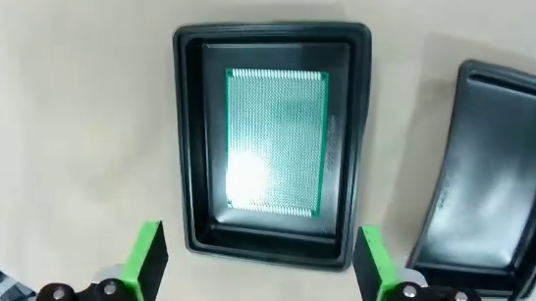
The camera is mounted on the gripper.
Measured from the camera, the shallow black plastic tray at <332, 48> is 248 mm away.
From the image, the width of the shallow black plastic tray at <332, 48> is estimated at 133 mm.
